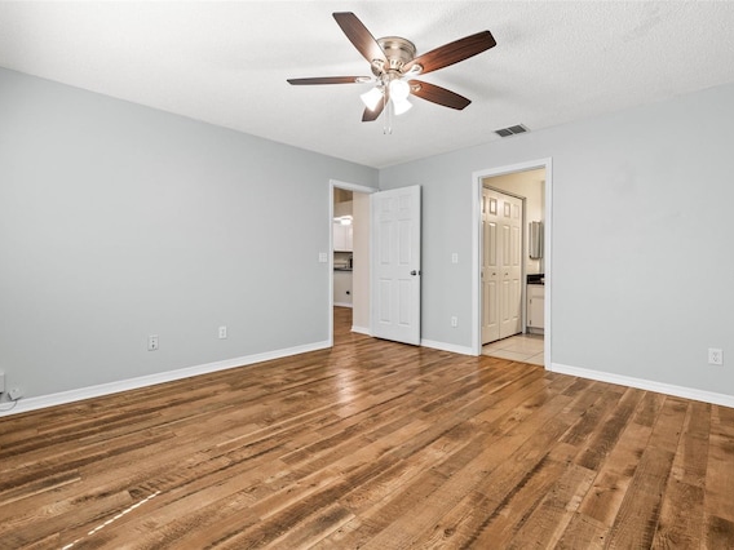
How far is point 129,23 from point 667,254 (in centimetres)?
426

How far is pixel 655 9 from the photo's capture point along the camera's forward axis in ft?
6.77

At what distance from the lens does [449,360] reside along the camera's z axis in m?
4.29

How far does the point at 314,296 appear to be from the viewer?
4.75m

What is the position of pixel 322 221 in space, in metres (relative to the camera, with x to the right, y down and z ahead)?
(-0.57, -0.68, 4.82)

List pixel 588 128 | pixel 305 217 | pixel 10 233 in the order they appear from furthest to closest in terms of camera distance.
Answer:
pixel 305 217 > pixel 588 128 > pixel 10 233

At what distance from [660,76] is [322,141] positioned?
3.07 m

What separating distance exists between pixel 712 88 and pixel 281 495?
419 cm

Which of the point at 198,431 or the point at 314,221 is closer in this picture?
the point at 198,431

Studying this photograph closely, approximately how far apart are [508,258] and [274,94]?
3.94 meters

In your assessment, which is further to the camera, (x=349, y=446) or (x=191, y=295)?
(x=191, y=295)

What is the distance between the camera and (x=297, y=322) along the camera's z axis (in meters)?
4.59

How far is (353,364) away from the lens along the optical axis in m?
4.10

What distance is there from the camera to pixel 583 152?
12.0 feet

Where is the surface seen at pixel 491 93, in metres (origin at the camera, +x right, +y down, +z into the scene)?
(1.01, -1.48, 3.10)

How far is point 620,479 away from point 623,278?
6.90 feet

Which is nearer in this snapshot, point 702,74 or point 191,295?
point 702,74

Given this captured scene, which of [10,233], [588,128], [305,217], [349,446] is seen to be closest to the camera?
[349,446]

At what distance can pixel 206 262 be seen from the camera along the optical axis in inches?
149

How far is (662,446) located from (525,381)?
1287mm

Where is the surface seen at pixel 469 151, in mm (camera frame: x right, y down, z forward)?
(1225, -1473, 4539)

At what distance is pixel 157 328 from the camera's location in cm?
348

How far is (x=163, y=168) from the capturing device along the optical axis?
3503 millimetres
